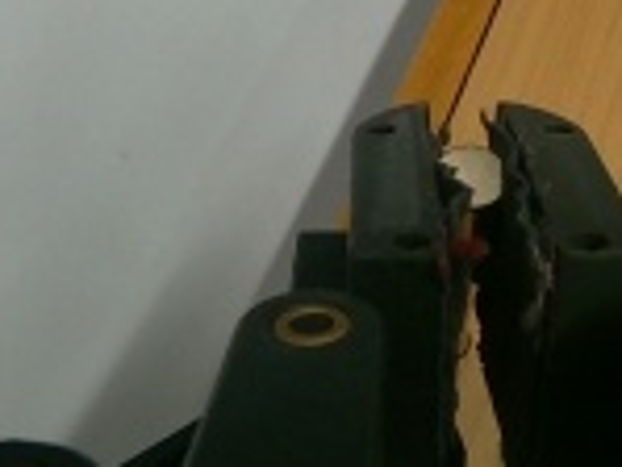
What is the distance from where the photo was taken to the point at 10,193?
0.152 metres

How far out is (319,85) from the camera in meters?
0.165

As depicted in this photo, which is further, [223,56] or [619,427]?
[223,56]

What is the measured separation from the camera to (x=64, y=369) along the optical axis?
14.1 centimetres

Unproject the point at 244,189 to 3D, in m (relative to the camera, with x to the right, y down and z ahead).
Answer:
(-0.011, -0.008, 0.155)

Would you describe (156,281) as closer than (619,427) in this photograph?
No

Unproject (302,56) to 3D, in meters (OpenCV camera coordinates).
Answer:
(-0.001, -0.033, 0.167)

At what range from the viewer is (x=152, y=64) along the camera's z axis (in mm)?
164

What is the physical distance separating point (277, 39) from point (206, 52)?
0.013 meters

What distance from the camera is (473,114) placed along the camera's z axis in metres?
0.139

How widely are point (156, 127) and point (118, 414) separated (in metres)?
0.050

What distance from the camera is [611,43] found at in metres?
0.147

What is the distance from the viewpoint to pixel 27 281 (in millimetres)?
146

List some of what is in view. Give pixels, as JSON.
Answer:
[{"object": "small pale peg", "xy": [465, 168]}]

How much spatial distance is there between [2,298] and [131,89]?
0.042 metres

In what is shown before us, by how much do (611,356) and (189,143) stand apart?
0.335 ft

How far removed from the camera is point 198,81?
0.164 metres
